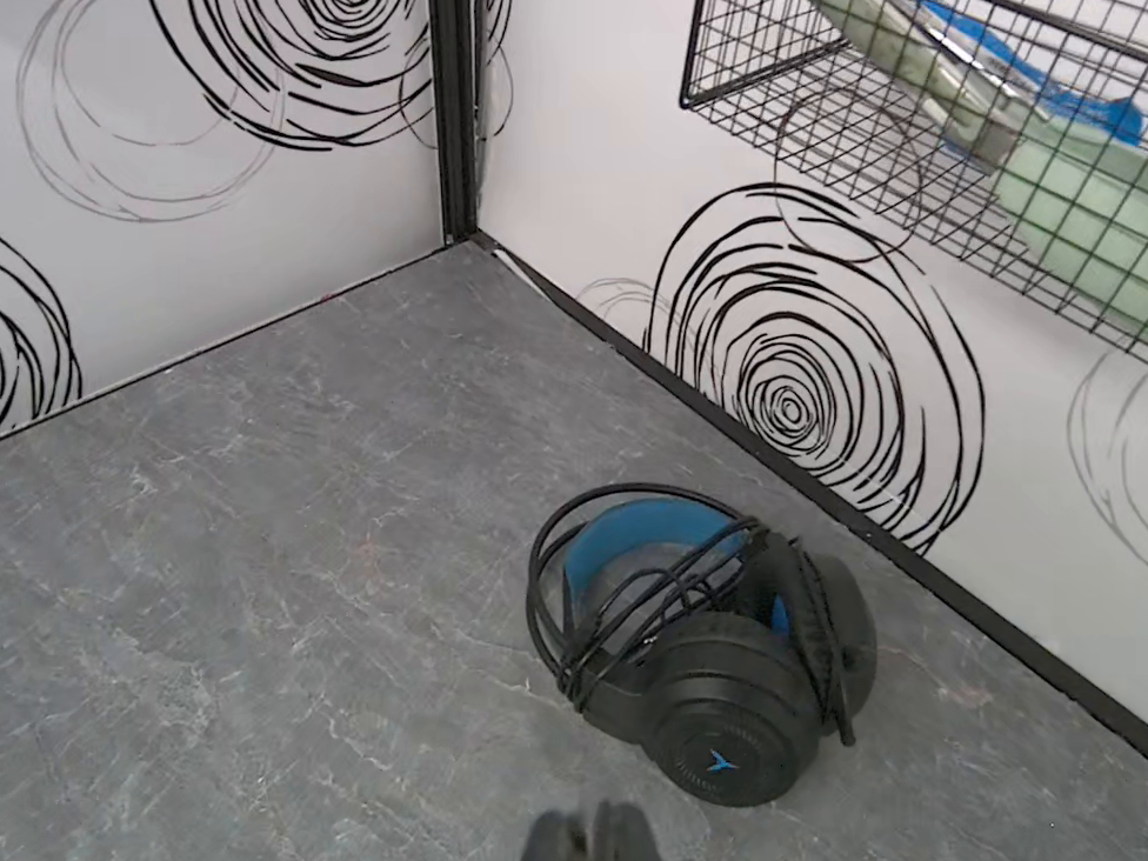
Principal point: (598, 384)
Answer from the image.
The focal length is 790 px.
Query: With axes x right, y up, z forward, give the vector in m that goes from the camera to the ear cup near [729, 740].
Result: (0.076, -0.167, 0.410)
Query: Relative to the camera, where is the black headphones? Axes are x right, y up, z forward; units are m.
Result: (0.065, -0.125, 0.419)
